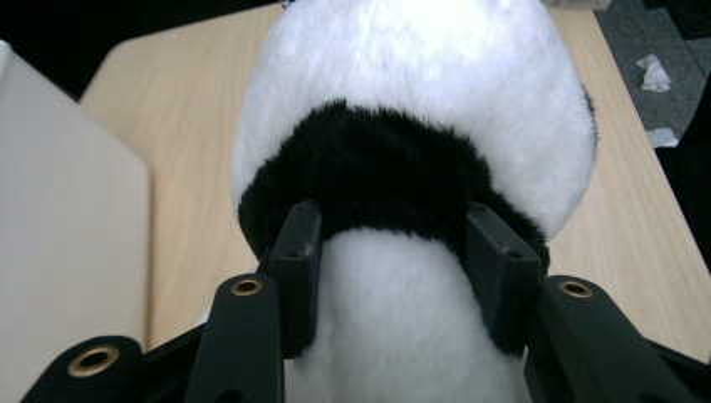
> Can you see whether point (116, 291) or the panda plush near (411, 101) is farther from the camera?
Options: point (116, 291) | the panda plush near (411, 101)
point (116, 291)
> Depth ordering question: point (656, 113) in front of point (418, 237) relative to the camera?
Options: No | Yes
No
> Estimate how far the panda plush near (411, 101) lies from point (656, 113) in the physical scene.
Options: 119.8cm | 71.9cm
119.8cm
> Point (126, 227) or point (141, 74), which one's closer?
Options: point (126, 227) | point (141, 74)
point (126, 227)
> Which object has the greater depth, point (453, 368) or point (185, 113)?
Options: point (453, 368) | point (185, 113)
point (185, 113)
